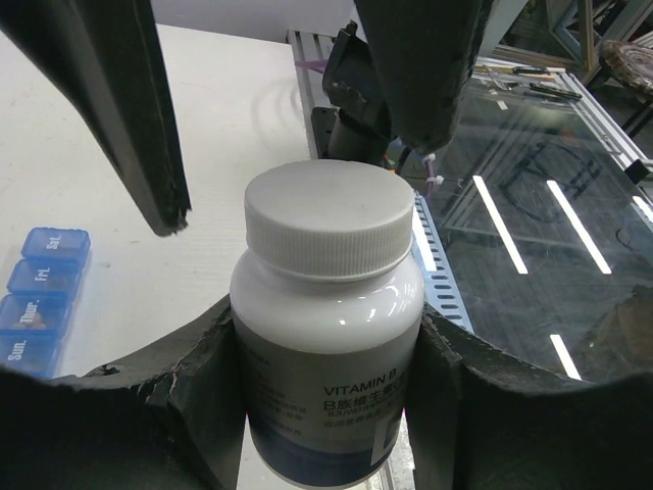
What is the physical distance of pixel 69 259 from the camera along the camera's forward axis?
28.9 cm

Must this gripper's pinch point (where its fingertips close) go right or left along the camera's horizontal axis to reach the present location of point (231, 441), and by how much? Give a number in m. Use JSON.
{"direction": "left", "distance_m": 0.026}

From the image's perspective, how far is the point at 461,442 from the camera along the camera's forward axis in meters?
0.073

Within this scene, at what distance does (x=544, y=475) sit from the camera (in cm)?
5.2

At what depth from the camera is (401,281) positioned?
0.304ft

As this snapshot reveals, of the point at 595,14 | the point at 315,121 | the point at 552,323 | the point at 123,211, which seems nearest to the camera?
the point at 123,211

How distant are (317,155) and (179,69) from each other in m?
0.214

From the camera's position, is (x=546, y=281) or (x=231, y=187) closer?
(x=231, y=187)

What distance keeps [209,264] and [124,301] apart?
71 mm

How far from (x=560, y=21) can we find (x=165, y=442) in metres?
3.301

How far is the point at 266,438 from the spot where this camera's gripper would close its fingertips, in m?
0.054

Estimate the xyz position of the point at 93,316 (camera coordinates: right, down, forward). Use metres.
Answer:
(-0.171, 0.050, 0.290)

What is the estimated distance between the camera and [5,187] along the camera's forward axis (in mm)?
336

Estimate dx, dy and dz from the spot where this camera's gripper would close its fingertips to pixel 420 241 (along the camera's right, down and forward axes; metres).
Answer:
(0.098, -0.026, 0.271)

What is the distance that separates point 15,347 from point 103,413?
260 millimetres

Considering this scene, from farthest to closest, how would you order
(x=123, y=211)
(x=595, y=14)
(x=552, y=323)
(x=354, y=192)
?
(x=595, y=14)
(x=552, y=323)
(x=123, y=211)
(x=354, y=192)

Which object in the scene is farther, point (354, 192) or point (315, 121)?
point (315, 121)

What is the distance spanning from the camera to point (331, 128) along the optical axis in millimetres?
482

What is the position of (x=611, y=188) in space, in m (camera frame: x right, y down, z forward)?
(0.415, -0.089, 0.577)

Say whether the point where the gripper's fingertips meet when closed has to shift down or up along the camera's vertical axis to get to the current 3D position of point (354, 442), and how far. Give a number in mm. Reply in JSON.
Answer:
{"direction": "down", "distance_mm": 32}

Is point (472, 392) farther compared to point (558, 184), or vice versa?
point (558, 184)

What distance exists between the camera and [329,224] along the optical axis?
7.8 cm

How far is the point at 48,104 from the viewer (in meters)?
0.405

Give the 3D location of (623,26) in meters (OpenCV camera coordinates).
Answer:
(1.619, -1.215, 2.162)

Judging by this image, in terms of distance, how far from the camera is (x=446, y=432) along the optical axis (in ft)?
0.271

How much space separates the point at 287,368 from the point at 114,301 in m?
0.260

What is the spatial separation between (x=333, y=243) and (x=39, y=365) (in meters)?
0.255
